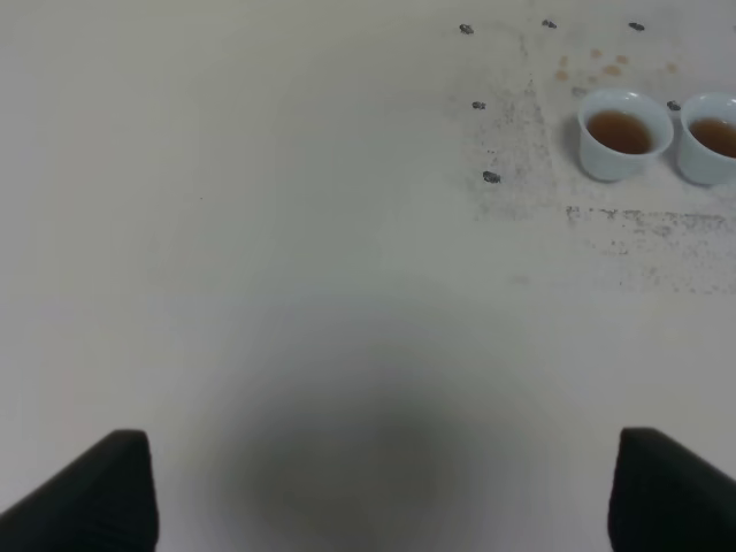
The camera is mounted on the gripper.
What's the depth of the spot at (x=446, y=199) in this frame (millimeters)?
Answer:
Estimated at 454mm.
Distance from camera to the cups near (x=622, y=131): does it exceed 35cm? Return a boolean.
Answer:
True
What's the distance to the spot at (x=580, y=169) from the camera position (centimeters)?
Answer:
The camera is 48cm from the spot at (x=580, y=169).
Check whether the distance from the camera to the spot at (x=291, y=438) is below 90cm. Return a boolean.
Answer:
True
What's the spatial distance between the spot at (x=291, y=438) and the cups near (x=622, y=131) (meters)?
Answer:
Roughly 0.31m in a straight line.
